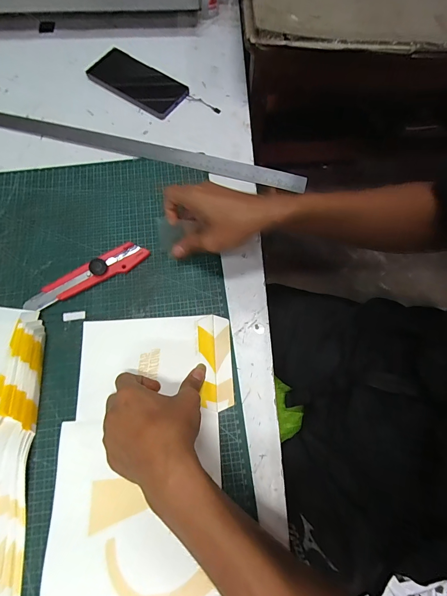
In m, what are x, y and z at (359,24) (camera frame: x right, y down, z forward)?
(0.192, -0.386, 0.433)

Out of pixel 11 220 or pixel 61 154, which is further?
pixel 61 154

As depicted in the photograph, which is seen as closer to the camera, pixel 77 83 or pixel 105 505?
pixel 105 505

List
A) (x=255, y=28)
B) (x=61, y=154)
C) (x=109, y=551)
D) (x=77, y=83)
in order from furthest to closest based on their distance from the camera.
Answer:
(x=77, y=83) → (x=61, y=154) → (x=255, y=28) → (x=109, y=551)

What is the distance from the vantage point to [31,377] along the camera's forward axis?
1.129 feet

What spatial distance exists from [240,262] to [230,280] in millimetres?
29

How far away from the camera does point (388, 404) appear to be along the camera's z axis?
0.389 metres

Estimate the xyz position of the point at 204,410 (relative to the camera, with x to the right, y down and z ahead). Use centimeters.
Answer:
(-2.2, 12.7, 34.6)

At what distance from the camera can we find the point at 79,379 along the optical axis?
358mm

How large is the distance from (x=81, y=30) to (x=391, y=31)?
1.813 feet

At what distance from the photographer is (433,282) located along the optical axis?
3.435ft

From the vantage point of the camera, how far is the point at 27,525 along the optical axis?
307 millimetres

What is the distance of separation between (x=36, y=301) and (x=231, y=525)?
0.331 meters

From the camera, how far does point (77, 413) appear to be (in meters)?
0.345

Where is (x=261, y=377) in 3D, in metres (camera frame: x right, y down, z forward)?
(0.045, 0.094, 0.364)

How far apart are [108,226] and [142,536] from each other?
373 mm

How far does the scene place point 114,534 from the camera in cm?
30.7

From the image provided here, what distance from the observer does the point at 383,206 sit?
34.9 centimetres

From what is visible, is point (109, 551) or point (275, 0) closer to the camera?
point (109, 551)

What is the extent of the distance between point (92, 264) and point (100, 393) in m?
0.159

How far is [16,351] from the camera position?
0.350 metres

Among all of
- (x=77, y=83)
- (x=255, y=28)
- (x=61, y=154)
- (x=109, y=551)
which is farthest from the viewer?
(x=77, y=83)

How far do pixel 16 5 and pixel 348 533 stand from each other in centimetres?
102.1
